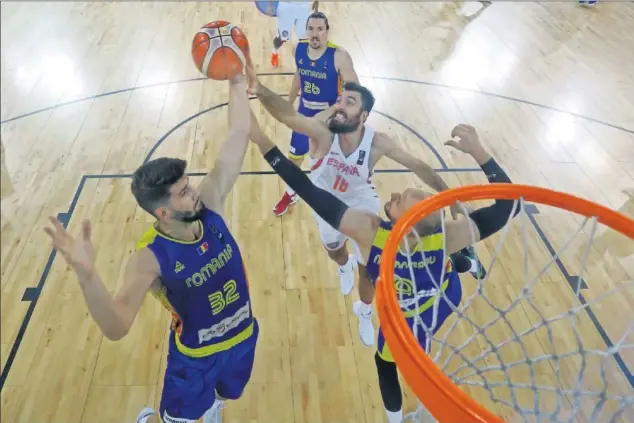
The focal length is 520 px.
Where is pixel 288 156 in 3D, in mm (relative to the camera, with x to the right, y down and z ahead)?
(-295, -569, 5391)

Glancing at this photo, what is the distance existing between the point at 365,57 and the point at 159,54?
3.35 meters

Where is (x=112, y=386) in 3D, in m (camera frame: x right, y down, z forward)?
(-1.43, 1.23, 3.65)

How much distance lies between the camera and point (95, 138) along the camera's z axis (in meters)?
6.25

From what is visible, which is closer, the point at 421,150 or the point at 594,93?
the point at 421,150

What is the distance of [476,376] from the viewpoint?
3.38 meters

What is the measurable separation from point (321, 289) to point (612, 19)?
8457mm

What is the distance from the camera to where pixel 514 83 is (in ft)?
25.8

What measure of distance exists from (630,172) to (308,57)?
12.9 feet

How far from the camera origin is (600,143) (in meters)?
6.44

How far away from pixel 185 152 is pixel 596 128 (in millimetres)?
5177

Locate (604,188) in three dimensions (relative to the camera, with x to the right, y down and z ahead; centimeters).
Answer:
(314, -25, 568)

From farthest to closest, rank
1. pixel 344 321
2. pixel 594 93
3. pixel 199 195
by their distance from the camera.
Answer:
pixel 594 93 > pixel 344 321 > pixel 199 195

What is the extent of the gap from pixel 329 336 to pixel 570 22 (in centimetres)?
868

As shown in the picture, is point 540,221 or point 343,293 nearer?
point 343,293

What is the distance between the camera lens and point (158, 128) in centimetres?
646

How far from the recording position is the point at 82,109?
269 inches

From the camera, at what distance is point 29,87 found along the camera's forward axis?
23.7 ft

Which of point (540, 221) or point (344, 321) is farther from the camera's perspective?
point (540, 221)

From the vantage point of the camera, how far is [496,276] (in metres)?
4.61

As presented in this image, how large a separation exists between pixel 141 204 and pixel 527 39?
347 inches

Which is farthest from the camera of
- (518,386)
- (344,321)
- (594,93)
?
(594,93)

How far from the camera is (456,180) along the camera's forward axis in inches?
223
